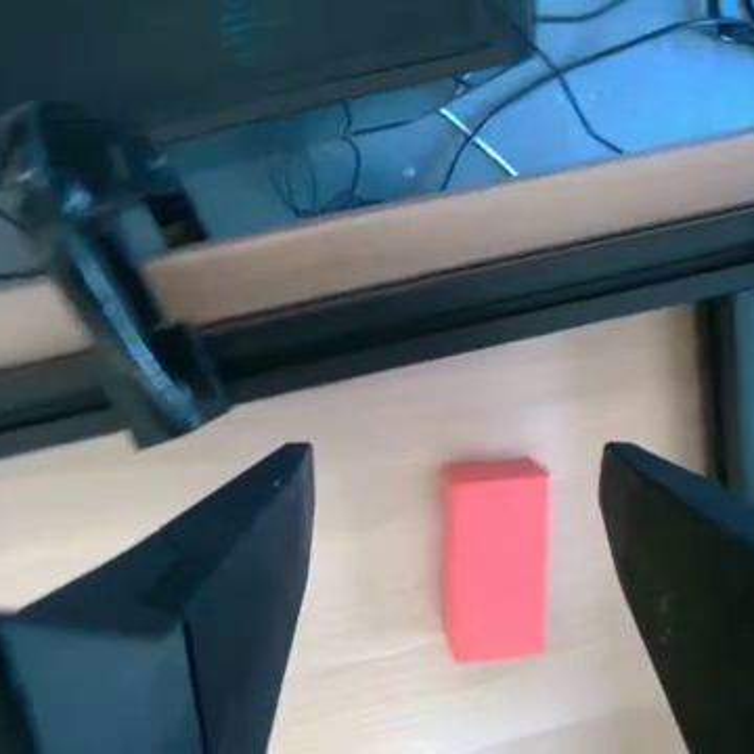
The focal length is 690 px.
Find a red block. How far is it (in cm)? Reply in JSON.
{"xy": [491, 558], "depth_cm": 19.4}
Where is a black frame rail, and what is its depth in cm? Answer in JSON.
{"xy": [407, 315], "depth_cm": 16.9}
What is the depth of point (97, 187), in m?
0.15
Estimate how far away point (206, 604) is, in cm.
6.7
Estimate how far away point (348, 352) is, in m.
0.17
